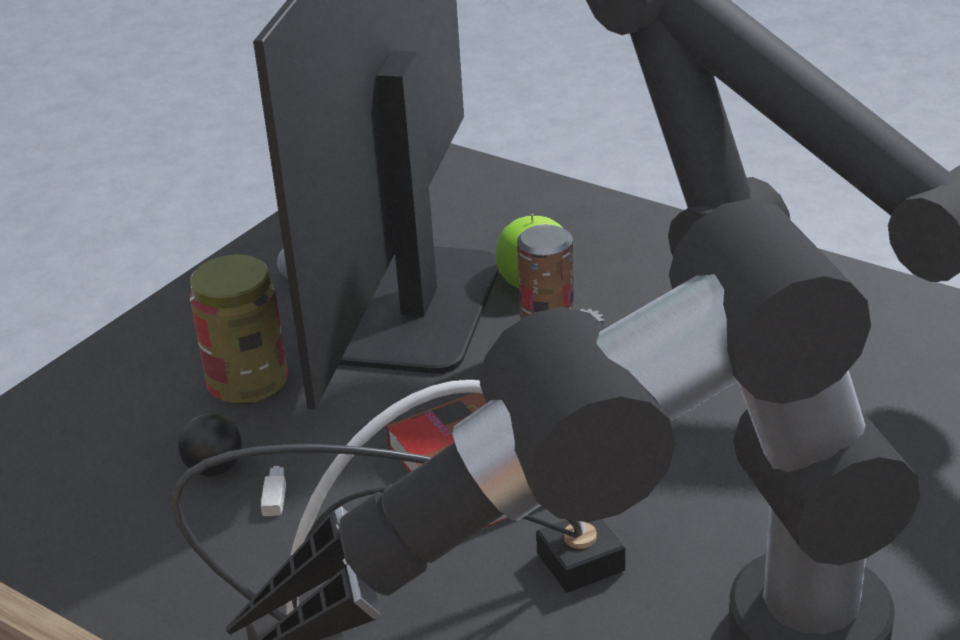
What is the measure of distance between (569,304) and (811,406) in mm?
486

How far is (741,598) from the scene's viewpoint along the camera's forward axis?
119.0cm

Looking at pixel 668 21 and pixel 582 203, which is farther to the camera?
pixel 582 203

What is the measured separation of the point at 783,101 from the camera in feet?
4.477

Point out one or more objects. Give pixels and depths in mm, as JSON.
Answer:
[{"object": "plug", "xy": [273, 492], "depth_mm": 1358}, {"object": "jar", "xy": [238, 329], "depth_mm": 1433}]

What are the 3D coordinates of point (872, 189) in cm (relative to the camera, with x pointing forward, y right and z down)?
(136.0, 34.7, -11.5)

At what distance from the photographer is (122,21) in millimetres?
4657

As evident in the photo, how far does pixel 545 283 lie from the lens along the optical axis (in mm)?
1457

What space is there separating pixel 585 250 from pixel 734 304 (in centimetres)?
73.0

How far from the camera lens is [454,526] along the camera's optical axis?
976 mm

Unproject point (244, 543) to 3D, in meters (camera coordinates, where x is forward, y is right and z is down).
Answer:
(1.324, -0.203, 0.192)

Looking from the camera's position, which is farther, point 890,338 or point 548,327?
point 890,338

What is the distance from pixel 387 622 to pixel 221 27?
11.777ft

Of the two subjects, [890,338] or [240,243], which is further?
[240,243]

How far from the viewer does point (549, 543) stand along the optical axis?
1.261 m

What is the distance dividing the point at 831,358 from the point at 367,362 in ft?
2.083

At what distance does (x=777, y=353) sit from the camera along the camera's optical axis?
0.967 meters

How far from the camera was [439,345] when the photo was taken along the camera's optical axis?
1.535m
